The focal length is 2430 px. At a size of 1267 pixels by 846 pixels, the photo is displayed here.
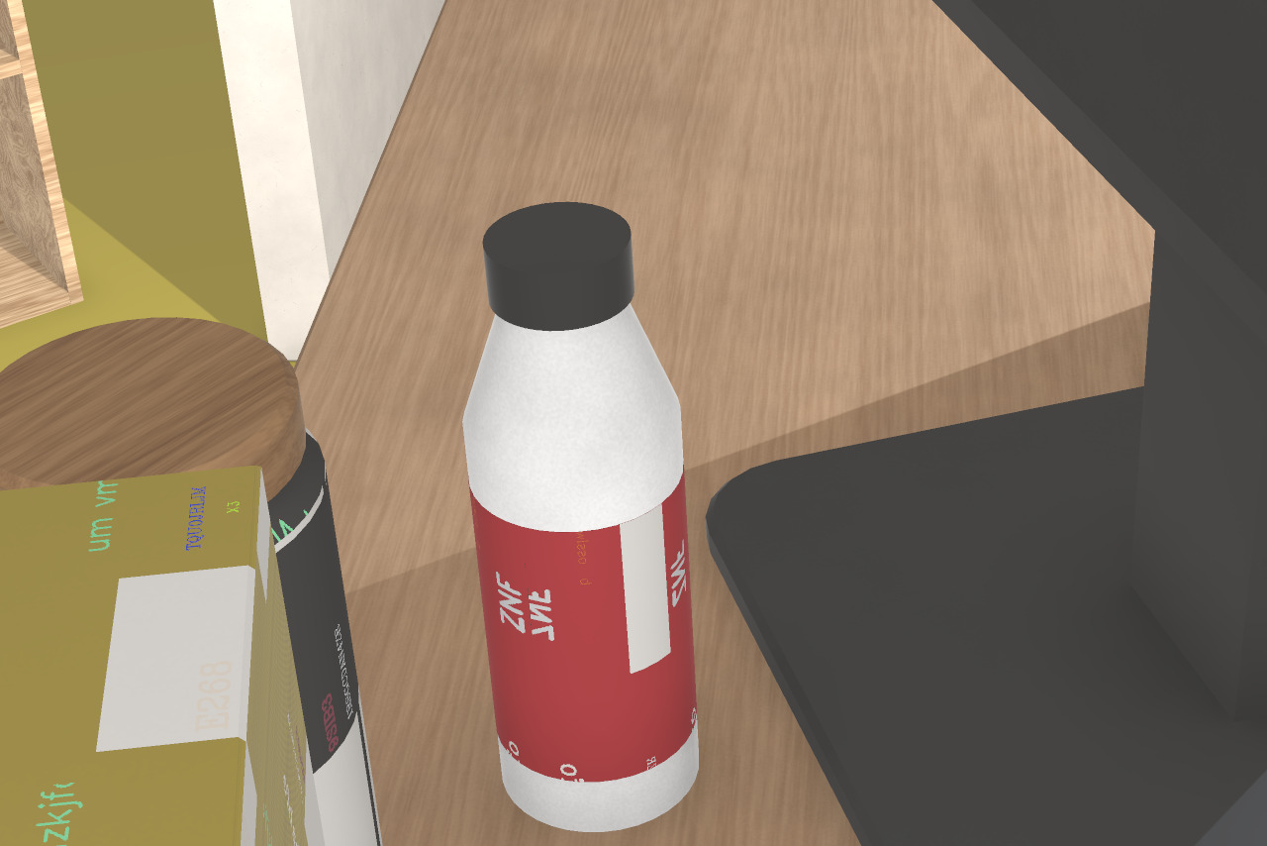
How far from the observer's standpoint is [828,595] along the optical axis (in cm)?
59.7

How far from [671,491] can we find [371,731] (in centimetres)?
11.5

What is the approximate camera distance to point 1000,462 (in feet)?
2.104

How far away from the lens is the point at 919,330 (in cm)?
71.8

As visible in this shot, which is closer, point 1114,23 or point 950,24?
point 1114,23

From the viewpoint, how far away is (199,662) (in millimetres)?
282

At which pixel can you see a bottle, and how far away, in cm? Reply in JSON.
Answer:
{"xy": [580, 528], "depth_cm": 50.0}

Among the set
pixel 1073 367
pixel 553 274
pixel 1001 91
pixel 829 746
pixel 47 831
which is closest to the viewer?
pixel 47 831

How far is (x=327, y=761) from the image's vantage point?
0.466 meters

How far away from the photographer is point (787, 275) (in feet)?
2.459

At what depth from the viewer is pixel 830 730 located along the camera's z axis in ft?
1.821

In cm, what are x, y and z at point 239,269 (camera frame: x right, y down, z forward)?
(-41.9, -16.2, 257.6)

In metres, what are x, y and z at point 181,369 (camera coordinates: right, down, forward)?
(-0.083, -0.010, 0.448)

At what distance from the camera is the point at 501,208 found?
797 mm

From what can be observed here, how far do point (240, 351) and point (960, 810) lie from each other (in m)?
0.192

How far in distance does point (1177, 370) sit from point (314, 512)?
208 mm

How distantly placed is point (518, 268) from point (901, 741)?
5.93 inches

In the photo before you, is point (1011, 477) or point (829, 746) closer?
point (829, 746)
